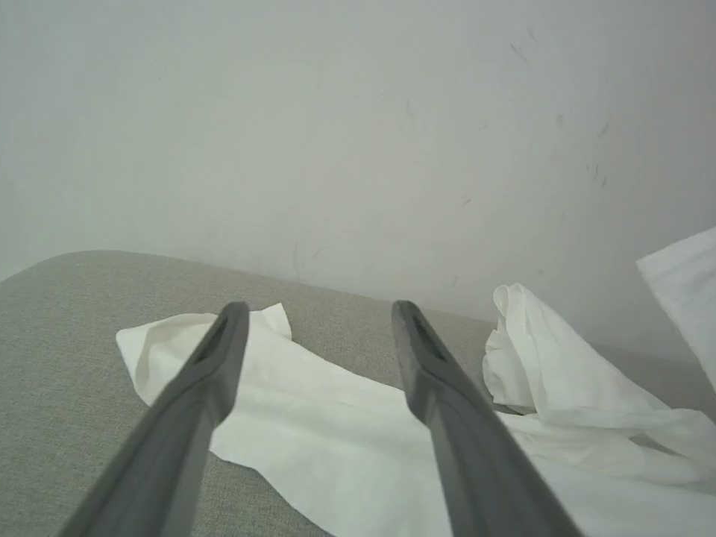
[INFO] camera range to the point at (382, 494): 21.6 centimetres.
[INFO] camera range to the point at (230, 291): 39.5 centimetres.
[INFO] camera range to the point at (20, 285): 34.1 centimetres.
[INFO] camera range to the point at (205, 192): 54.2 centimetres.
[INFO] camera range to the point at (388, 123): 50.0 centimetres.
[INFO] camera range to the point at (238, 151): 51.5 centimetres.
